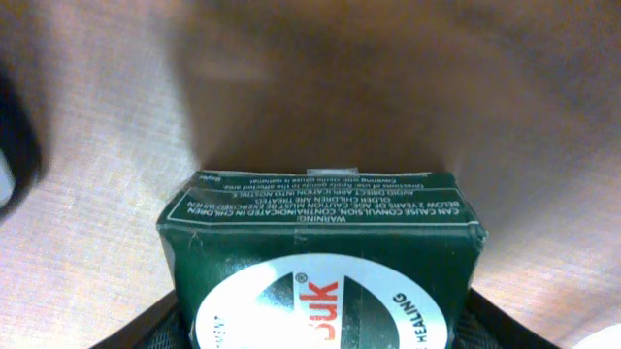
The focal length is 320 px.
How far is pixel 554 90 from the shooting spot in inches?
2.56

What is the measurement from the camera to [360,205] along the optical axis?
63mm

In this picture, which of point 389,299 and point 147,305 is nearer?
point 389,299

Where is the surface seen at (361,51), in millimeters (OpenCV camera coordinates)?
(10, -25, 63)

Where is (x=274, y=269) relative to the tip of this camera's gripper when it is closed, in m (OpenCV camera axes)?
(-0.006, -0.016, -0.037)

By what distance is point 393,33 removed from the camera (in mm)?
61

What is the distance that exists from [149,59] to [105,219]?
0.164 ft

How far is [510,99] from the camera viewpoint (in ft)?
0.218

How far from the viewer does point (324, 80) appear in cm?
6.7

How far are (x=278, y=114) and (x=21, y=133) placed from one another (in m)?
0.063

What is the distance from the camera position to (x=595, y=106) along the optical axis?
0.066m

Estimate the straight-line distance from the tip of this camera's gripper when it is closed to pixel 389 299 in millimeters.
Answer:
39

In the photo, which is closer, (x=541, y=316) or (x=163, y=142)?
(x=163, y=142)

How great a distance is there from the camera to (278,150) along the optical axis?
0.075m

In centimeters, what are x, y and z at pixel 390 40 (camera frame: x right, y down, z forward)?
(1.5, -2.7, 6.2)

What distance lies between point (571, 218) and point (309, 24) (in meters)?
0.082

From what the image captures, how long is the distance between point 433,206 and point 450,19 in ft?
0.118

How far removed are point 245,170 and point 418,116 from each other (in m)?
0.043

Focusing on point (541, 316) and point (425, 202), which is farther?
point (541, 316)

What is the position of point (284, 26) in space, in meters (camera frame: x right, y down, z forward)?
(-0.006, -0.029, 0.061)

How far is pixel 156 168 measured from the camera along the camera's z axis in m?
0.079

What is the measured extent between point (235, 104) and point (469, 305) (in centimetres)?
6.8

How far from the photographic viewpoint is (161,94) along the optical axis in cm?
6.9

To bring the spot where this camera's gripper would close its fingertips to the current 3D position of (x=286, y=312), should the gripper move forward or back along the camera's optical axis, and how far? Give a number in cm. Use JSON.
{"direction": "back", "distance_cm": 3.3}

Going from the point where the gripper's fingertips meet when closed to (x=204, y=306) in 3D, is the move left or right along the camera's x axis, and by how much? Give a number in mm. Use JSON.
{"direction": "left", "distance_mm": 21}
